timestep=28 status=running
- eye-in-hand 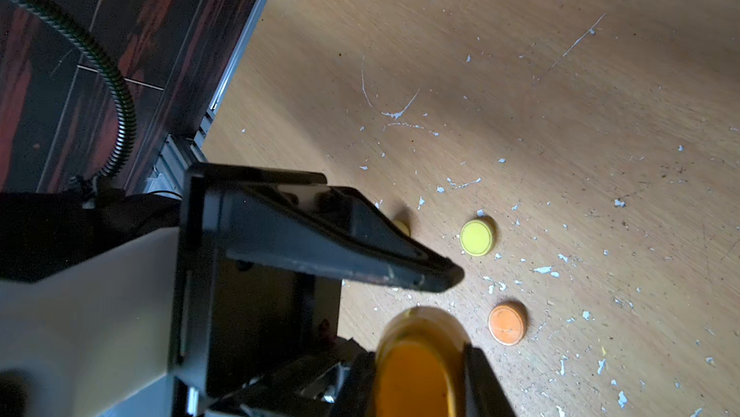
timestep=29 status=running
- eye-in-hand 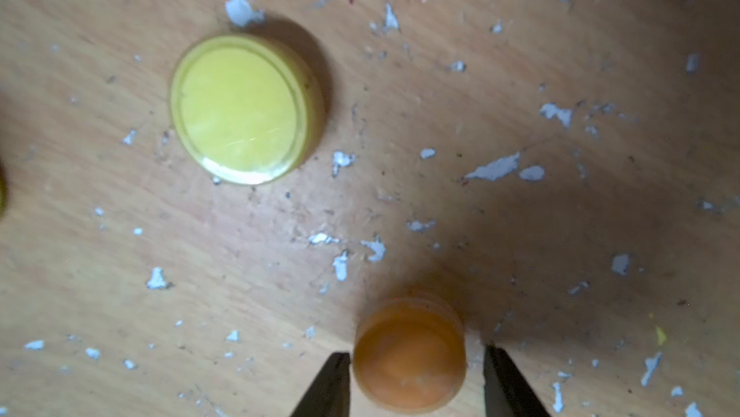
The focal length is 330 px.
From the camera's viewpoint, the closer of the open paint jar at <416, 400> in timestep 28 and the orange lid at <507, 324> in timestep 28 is the open paint jar.
